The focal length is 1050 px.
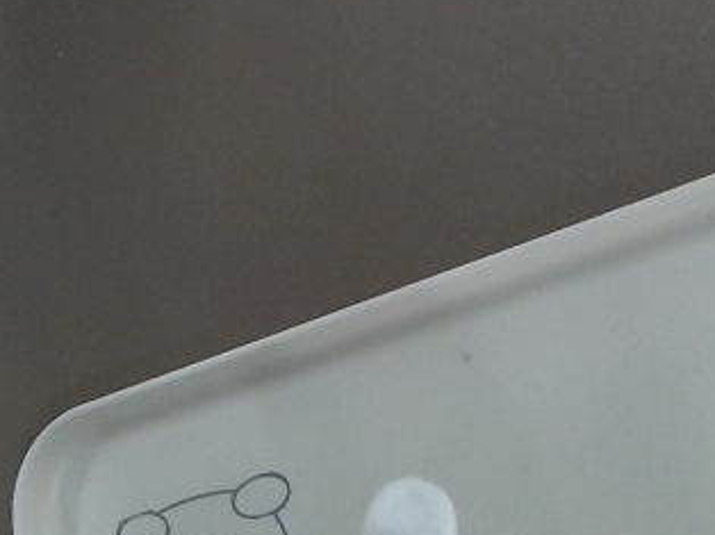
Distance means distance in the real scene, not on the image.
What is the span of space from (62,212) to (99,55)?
0.053 m

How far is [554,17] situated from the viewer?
0.980 ft

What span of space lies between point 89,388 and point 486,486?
0.129 m

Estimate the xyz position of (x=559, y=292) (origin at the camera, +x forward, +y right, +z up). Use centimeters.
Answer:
(28.7, 5.3, -0.7)

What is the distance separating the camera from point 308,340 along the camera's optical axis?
30.4 cm

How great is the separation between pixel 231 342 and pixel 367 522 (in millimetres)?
68

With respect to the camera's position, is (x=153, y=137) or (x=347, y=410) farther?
(x=153, y=137)

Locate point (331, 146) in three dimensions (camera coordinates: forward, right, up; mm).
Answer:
(314, -8, 36)

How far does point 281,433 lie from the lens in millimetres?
307

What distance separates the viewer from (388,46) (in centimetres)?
31.3

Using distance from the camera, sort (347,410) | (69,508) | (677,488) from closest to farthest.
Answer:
(677,488)
(347,410)
(69,508)

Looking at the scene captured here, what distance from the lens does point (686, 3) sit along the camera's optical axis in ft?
0.947

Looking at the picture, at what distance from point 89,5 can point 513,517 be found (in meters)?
0.212

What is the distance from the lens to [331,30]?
319mm

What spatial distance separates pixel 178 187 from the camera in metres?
0.329

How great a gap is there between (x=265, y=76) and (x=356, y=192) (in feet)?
0.158

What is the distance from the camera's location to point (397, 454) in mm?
295

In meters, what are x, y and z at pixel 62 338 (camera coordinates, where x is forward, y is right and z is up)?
(0.335, -0.096, -0.023)

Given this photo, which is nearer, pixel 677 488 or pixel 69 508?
pixel 677 488

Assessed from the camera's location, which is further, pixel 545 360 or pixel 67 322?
pixel 67 322

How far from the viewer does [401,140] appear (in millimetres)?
308

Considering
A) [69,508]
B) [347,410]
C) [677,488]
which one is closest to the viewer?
[677,488]

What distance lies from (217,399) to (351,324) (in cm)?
4.8
